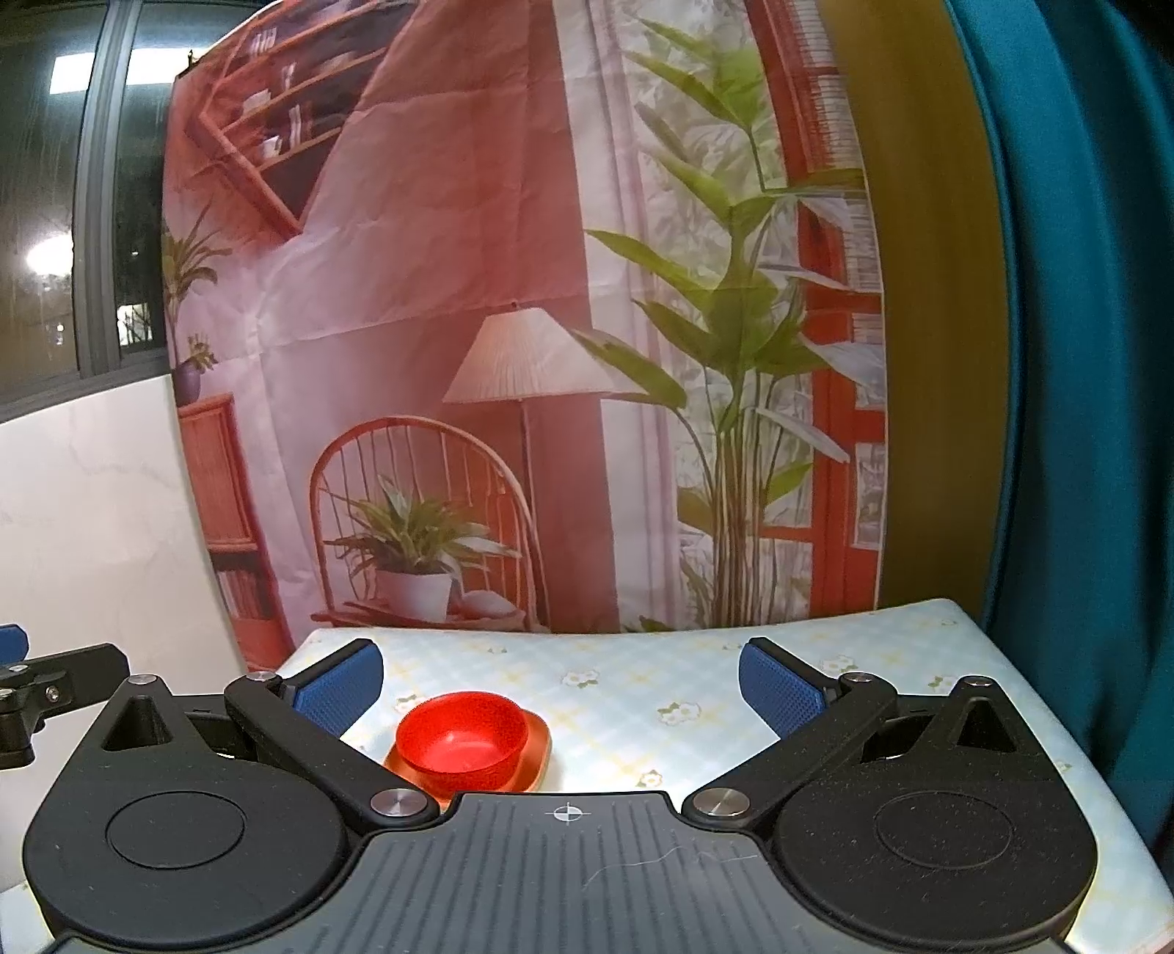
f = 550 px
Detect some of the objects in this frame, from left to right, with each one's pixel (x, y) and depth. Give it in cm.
- red bowl: [467, 740]; 48.1 cm
- printed backdrop cloth: [532, 315]; 69.1 cm
- orange plate: [535, 756]; 44.0 cm
- printed backdrop cloth: [668, 712]; 53.9 cm

